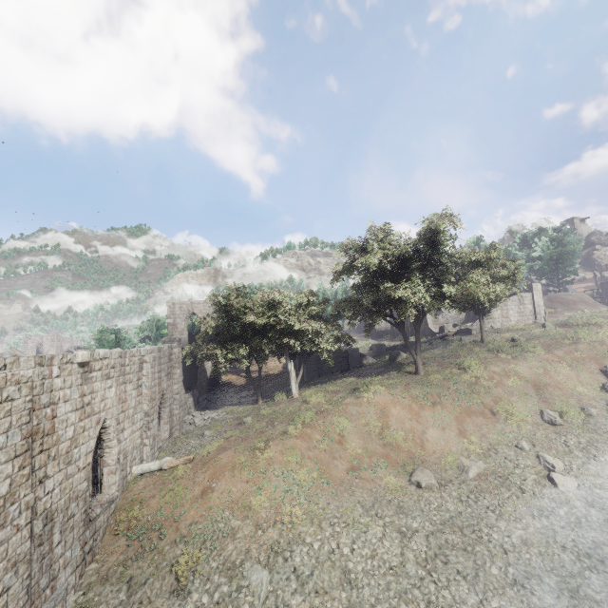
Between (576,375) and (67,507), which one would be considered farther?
(576,375)

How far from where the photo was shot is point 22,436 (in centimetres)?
789

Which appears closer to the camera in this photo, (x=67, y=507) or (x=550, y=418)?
(x=67, y=507)

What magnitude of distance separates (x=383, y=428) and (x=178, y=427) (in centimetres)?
1409

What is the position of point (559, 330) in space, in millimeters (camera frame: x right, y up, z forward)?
(24700, -2530, 29438)

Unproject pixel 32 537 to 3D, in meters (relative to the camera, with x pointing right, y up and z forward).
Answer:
(-7.41, -6.37, 8.30)

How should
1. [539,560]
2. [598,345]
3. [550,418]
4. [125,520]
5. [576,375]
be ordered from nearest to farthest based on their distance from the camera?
[539,560] < [125,520] < [550,418] < [576,375] < [598,345]

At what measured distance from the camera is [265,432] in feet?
56.4

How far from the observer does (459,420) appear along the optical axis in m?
18.5

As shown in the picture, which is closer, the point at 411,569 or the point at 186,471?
the point at 411,569

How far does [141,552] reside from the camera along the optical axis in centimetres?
1102

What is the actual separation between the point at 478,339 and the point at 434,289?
12.5m

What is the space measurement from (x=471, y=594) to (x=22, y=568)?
1272 cm

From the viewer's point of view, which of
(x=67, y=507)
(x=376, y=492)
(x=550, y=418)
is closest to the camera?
(x=67, y=507)

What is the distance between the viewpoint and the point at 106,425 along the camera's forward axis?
40.9 feet

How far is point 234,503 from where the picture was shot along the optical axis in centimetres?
1263

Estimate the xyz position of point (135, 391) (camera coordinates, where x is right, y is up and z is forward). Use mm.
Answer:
(-8585, -4474, 15477)

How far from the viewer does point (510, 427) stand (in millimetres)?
18062

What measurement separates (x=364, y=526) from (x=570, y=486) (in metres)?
10.1

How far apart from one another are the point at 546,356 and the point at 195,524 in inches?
1070

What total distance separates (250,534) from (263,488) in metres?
1.92

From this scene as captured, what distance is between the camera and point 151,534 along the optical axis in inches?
457

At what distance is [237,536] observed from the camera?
37.3ft
